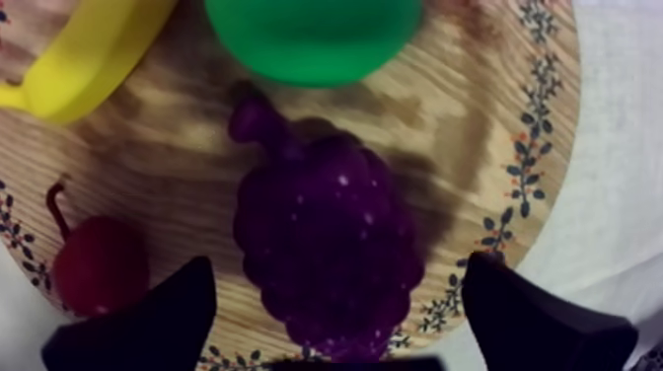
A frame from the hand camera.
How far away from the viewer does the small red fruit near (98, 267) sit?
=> 13.4 cm
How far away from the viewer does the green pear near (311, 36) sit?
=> 9.7 cm
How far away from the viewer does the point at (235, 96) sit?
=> 15.5 cm
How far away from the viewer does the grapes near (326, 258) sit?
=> 12.9 cm
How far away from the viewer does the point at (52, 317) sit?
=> 19.1 cm
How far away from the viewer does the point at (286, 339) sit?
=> 19.7 cm
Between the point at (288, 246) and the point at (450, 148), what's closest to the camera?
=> the point at (288, 246)
